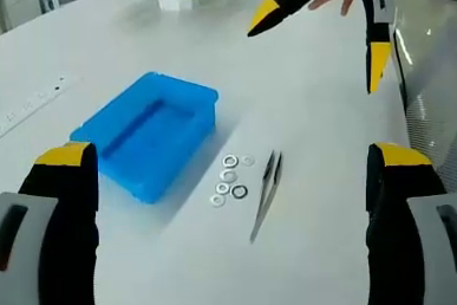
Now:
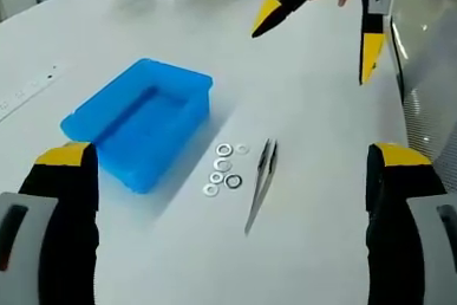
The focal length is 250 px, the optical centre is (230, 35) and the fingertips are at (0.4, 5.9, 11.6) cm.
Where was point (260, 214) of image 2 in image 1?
[265, 222]
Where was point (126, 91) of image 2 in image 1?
[134, 104]
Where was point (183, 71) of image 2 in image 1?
[189, 84]
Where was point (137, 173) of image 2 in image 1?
[145, 184]
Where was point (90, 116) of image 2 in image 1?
[98, 129]
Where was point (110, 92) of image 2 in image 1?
[117, 106]
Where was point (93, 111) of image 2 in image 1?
[101, 124]
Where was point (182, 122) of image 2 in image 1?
[188, 134]
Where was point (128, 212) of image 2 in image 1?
[135, 220]
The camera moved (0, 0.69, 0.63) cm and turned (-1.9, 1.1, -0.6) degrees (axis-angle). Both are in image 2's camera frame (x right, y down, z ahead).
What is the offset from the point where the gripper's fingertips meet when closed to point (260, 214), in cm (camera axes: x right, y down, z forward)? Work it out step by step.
Match in image 1: (265, 222)
Lens distortion: too large to triangulate
Depth ≈ 19.4 cm
Right of the camera ≈ 2.9 cm
Down from the camera ≈ 17.1 cm
Offset = (right, down, depth) - fingertips = (2.9, 17.1, 19.4) - (0.4, 5.9, 11.6) = (2.5, 11.2, 7.8) cm
Would the fingertips close on that exact spot? no
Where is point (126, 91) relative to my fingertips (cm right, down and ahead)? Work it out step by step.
Match in image 1: (134, 104)
Lens distortion: too large to triangulate
Depth ≈ 32.4 cm
Right of the camera ≈ -14.6 cm
Down from the camera ≈ 7.9 cm
Offset = (right, down, depth) - fingertips = (-14.6, 7.9, 32.4) - (0.4, 5.9, 11.6) = (-15.0, 2.0, 20.8) cm
Would the fingertips close on that exact spot? no
